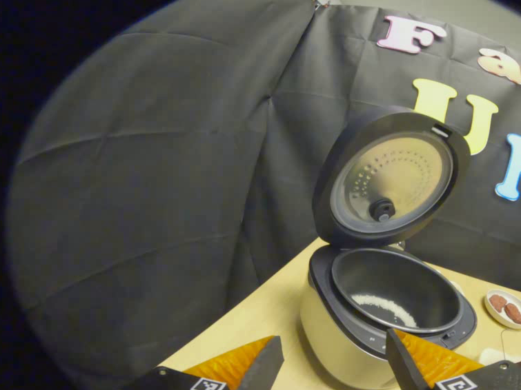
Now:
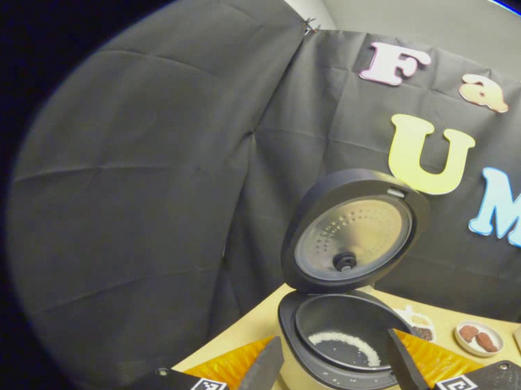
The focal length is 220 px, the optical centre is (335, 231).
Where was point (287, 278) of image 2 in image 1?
[320, 229]
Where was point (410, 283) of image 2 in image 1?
[438, 248]
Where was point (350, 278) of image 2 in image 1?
[386, 231]
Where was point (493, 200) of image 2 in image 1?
[518, 166]
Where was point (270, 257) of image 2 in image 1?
[291, 220]
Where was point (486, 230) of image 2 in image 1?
[513, 195]
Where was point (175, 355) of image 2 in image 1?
[190, 333]
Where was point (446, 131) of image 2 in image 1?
[469, 96]
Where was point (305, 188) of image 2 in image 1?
[329, 145]
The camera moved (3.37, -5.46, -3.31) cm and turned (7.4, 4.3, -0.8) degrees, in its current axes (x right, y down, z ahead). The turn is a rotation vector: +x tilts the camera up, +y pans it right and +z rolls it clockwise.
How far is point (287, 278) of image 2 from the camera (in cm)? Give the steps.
Same point in image 1: (320, 229)
Lens distortion: too large to triangulate
Depth ≈ 36.6 cm
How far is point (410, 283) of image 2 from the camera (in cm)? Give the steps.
Same point in image 1: (438, 248)
Lens distortion: too large to triangulate
Depth ≈ 86.4 cm
